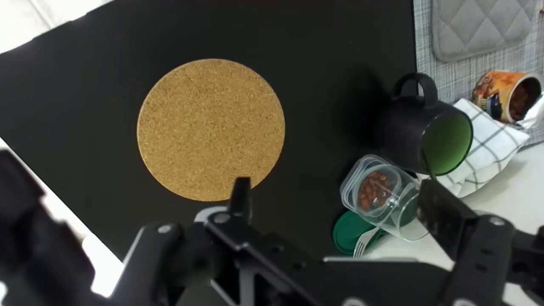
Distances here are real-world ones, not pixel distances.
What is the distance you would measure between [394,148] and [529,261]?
31.9cm

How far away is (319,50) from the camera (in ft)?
1.363

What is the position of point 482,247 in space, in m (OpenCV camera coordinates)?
(0.061, 0.028, 0.092)

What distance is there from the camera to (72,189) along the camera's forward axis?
36.6 centimetres

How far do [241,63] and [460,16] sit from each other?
1.109 feet

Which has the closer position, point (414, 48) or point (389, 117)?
point (389, 117)

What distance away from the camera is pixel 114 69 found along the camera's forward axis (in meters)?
0.343

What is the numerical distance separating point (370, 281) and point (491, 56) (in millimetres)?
583

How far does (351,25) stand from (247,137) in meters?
0.207

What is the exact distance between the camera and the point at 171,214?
1.360 ft

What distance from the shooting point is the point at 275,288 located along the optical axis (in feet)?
0.273

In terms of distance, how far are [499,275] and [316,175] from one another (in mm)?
394

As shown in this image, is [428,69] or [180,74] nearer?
[180,74]

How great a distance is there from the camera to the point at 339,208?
20.11 inches

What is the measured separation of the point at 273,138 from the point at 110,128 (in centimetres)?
19.8

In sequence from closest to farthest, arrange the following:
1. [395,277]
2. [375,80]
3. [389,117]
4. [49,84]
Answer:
[395,277], [49,84], [389,117], [375,80]

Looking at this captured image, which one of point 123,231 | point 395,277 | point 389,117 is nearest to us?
point 395,277

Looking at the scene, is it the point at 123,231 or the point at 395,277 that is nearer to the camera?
the point at 395,277

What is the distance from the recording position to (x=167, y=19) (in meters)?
0.346

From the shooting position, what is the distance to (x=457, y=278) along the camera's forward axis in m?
0.077

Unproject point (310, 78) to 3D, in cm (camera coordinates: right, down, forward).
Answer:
(4.8, -10.3, 42.3)

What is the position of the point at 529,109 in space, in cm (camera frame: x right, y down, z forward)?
(40.5, -7.1, 49.5)

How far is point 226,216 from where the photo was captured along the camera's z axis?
115 millimetres
